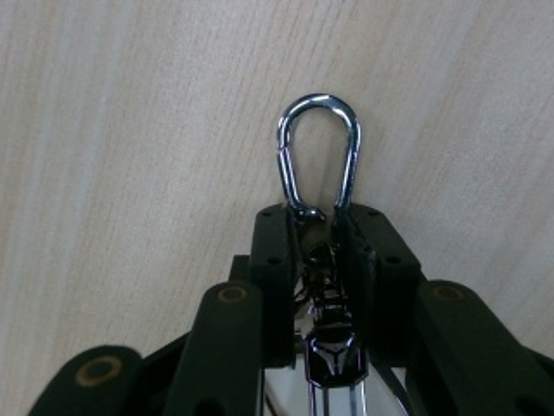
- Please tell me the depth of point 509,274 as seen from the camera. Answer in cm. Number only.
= 10.6
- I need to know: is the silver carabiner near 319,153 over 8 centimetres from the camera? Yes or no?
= Yes
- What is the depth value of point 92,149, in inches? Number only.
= 4.2
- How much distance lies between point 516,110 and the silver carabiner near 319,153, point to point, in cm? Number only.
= 5.2
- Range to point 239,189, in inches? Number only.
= 4.2
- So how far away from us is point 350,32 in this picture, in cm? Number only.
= 9.3
